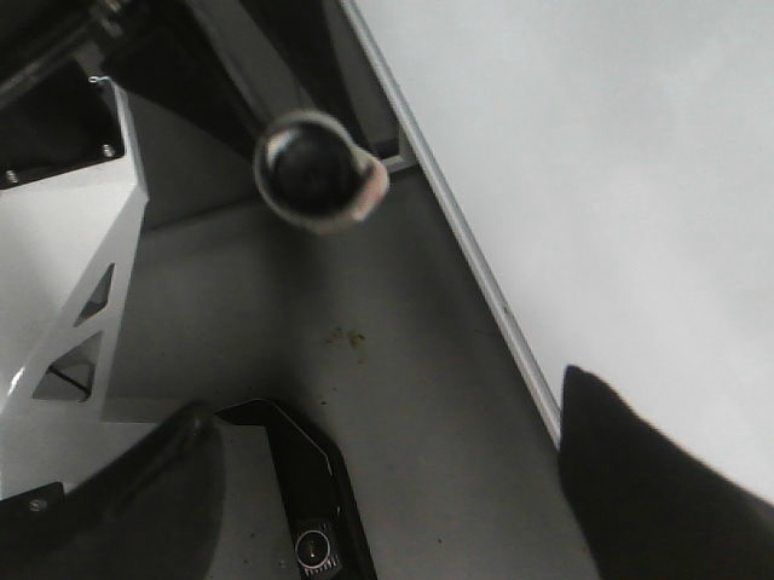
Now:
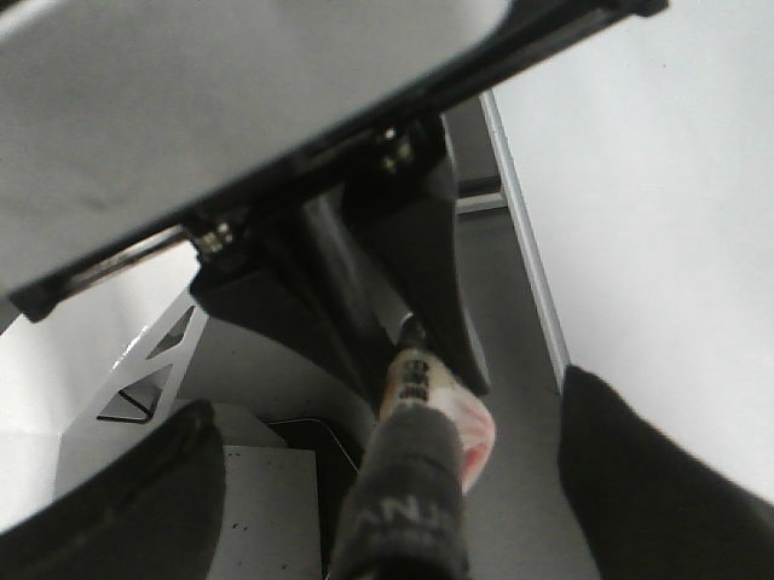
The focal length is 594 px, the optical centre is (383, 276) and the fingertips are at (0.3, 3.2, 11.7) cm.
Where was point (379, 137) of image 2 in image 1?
out of view
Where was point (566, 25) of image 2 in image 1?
out of view
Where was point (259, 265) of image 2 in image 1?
[159, 22]
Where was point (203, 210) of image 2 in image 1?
out of view
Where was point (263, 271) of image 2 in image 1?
[164, 26]
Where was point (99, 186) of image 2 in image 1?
out of view
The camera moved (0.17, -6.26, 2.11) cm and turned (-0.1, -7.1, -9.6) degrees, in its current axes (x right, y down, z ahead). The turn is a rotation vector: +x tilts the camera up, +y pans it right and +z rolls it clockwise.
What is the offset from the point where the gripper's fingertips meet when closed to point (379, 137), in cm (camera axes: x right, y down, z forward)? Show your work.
Same point in image 1: out of view, so can't triangulate
Depth by eye ≈ 12.1 cm
Right of the camera = (x − centre x) × depth ÷ focal length = (379 − 383) × 12.1 ÷ 594 = -0.1 cm
Down from the camera = (y − centre y) × depth ÷ focal length = (137 − 276) × 12.1 ÷ 594 = -2.8 cm
Offset = (right, down, depth) − fingertips = (-0.1, -2.8, 12.1) − (0.3, 3.2, 11.7) = (-0.4, -6.0, 0.4) cm
Between the fingers? no
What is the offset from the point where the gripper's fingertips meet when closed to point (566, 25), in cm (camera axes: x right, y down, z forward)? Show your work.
Same point in image 1: out of view, so can't triangulate
Depth by eye ≈ 12.2 cm
Right of the camera = (x − centre x) × depth ÷ focal length = (566 − 383) × 12.2 ÷ 594 = 3.8 cm
Down from the camera = (y − centre y) × depth ÷ focal length = (25 − 276) × 12.2 ÷ 594 = -5.2 cm
Offset = (right, down, depth) − fingertips = (3.8, -5.2, 12.2) − (0.3, 3.2, 11.7) = (3.5, -8.4, 0.5) cm
Between the fingers? no
